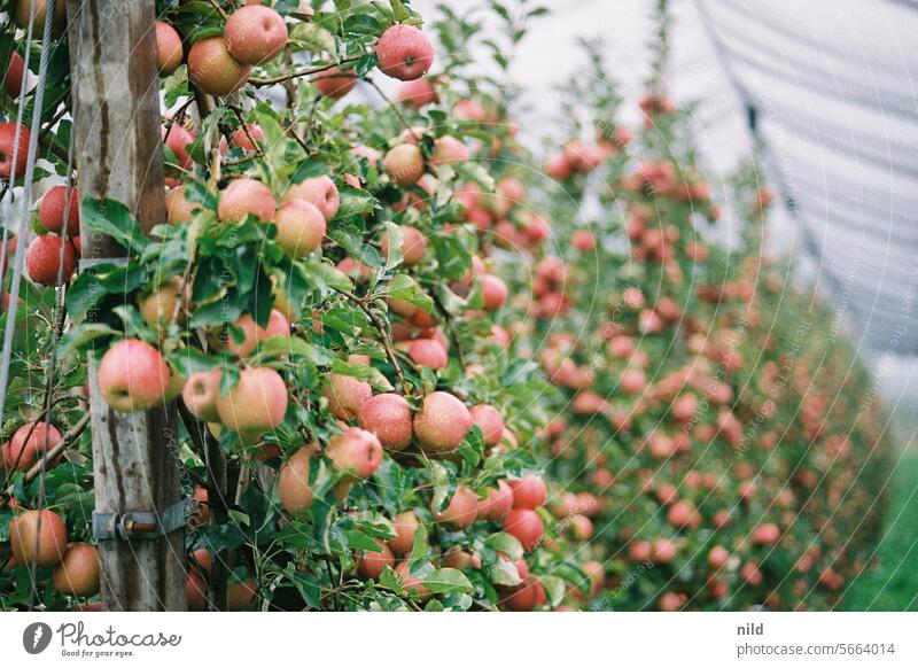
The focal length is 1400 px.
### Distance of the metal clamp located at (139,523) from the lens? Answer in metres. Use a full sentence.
Looking through the camera, the metal clamp located at (139,523) is about 1.48 m away.

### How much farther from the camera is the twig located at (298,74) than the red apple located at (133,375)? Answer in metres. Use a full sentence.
The camera's distance to the twig located at (298,74) is greater than its distance to the red apple located at (133,375) by 0.25 m.

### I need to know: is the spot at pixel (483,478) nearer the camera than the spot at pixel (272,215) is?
No.

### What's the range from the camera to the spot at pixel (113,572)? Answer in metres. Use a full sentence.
The spot at pixel (113,572) lies at roughly 1.51 m from the camera.

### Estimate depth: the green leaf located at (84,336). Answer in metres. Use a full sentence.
The green leaf located at (84,336) is at a depth of 1.37 m.

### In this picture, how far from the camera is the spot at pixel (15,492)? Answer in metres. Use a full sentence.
The estimated depth of the spot at pixel (15,492) from the camera is 1.56 m.

